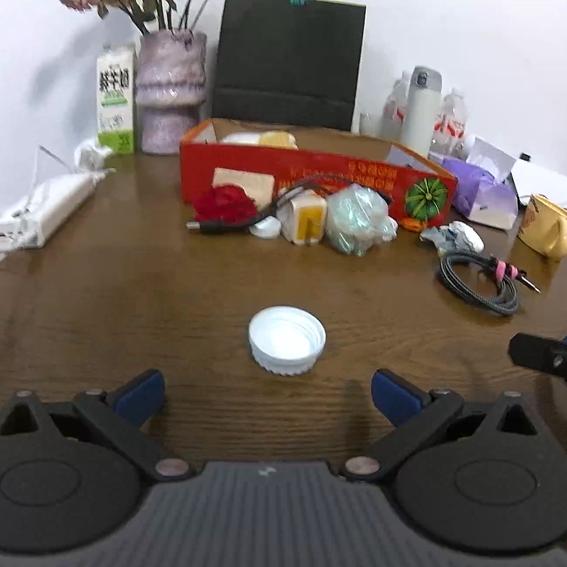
(1) Would a person facing the camera see the power strip to the left of the vase?
Solution: no
(2) If this photo were mirrored left-to-right, would the charger then appear to the left of the power strip?
Solution: yes
(3) Someone ordered these by distance from the lens, farthest first: the power strip, then the vase. Is that wrong or correct?
Solution: wrong
(4) Which border of the image, right or left, is nearer to the vase?
Solution: left
(5) If a sensor reports each object's distance from the lens in meters, which reading would be lower, the charger or the vase?
Solution: the charger
